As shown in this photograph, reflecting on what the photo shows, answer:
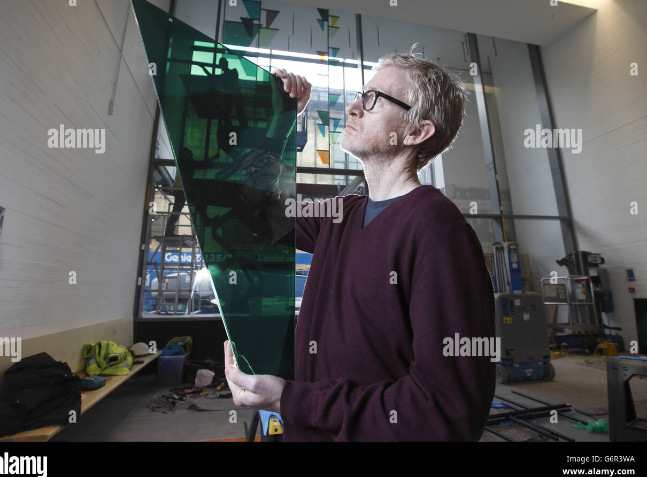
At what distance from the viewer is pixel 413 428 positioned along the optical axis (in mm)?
534

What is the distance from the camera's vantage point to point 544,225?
7.60 meters

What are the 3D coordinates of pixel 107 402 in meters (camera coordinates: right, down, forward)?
(-2.31, 1.75, 3.65)

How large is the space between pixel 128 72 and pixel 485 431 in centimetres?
526

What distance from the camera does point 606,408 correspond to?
135 inches

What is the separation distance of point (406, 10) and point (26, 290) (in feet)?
24.0

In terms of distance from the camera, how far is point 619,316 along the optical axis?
6435 mm

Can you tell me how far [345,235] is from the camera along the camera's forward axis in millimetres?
804

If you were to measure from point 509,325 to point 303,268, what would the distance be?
272 centimetres

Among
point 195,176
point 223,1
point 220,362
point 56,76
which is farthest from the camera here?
point 223,1

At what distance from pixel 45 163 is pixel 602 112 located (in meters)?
8.68

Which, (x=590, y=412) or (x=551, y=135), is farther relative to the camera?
(x=551, y=135)

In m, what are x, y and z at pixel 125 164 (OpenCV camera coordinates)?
(-2.47, -0.92, 4.23)

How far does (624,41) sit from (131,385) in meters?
9.83

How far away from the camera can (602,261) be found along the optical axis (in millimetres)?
6576

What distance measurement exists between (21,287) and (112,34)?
2783 mm

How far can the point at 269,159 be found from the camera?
2.77ft

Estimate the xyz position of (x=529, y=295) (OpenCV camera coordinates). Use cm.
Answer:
(274, 76, 470)

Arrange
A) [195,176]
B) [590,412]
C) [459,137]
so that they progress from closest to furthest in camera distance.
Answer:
1. [195,176]
2. [590,412]
3. [459,137]

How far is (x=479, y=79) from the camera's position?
7.70m

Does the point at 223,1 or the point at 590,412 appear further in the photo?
the point at 223,1

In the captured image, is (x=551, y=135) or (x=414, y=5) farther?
(x=551, y=135)

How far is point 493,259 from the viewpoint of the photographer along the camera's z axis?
6.27 m
